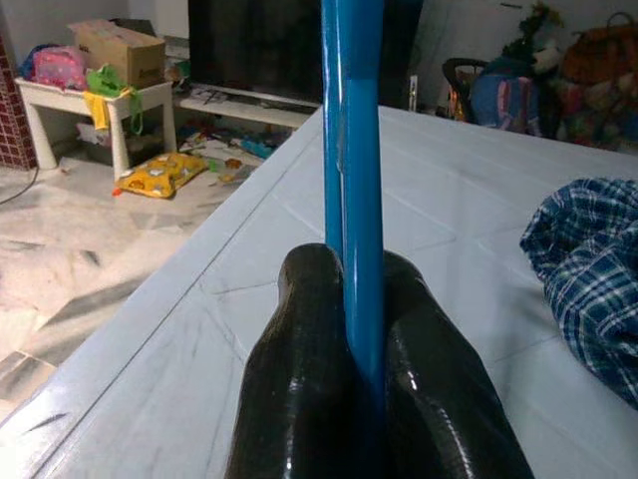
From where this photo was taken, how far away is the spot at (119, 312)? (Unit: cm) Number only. 26.0
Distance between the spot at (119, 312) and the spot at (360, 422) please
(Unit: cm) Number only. 24.1
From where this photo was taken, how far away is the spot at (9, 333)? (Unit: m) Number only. 1.018
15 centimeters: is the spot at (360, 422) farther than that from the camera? nope
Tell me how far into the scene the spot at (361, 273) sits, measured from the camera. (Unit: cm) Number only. 6.7
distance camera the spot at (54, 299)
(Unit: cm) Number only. 112.9
